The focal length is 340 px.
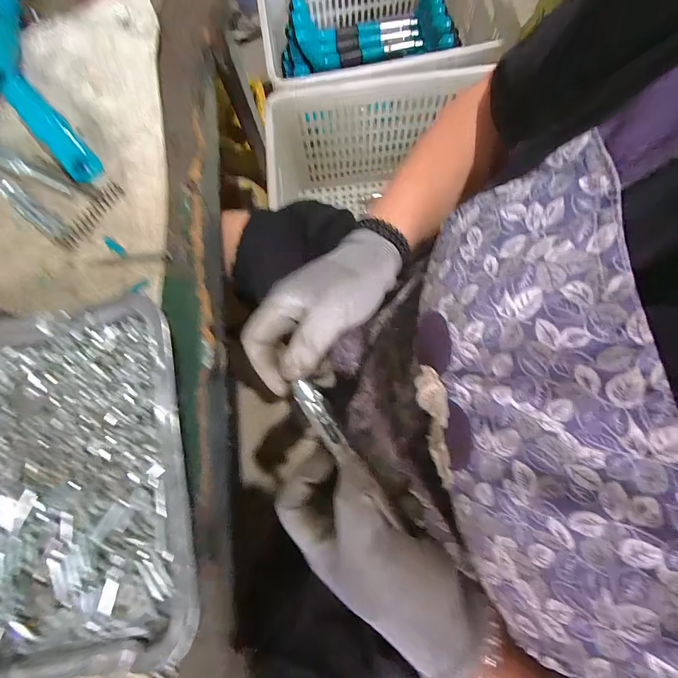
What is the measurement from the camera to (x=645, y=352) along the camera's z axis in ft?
0.435

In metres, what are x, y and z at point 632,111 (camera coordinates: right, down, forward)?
(0.119, -0.092, 0.139)

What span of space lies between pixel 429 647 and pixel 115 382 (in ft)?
0.917

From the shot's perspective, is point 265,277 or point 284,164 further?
point 284,164

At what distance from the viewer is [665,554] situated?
126mm

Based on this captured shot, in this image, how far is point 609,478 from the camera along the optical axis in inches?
5.69

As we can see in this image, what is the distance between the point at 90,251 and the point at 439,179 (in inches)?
12.81

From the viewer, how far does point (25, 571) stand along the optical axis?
0.249 m

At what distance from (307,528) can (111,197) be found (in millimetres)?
336

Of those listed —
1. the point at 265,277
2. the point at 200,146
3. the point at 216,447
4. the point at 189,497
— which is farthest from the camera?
the point at 265,277

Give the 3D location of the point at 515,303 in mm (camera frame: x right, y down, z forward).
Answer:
(88, -18, 171)

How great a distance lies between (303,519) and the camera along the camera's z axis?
0.749 feet

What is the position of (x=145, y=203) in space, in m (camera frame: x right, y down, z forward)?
(-0.182, -0.128, 0.322)

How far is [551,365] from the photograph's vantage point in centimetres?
15.9

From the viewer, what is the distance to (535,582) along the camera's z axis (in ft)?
0.536

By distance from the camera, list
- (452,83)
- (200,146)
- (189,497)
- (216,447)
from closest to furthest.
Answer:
(189,497)
(216,447)
(200,146)
(452,83)

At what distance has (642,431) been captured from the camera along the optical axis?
13.2 cm

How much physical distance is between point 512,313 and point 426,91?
0.730 meters

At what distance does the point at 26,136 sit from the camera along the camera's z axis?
34.2 cm

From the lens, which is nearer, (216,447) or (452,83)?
(216,447)

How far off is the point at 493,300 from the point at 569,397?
5.9cm

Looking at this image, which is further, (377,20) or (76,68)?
(377,20)

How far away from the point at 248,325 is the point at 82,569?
209mm
